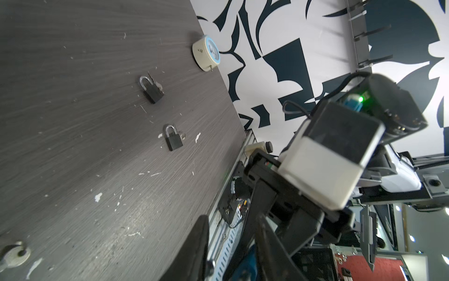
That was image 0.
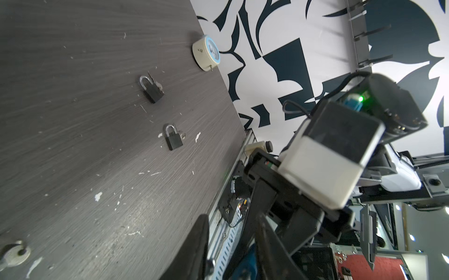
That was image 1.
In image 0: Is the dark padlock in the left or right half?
left
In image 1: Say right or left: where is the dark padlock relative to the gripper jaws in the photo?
left
